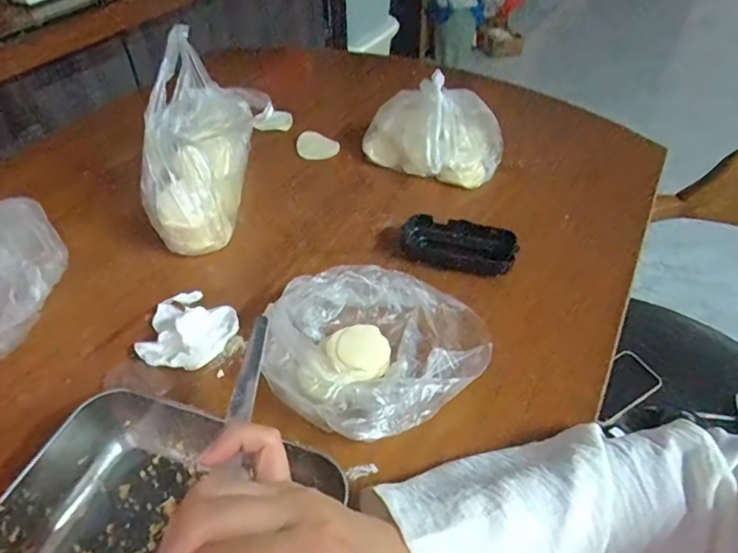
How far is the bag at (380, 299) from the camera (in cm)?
42.7
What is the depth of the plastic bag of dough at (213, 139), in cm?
54.0
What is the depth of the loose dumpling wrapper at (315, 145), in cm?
67.7
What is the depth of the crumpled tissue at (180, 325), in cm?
44.5
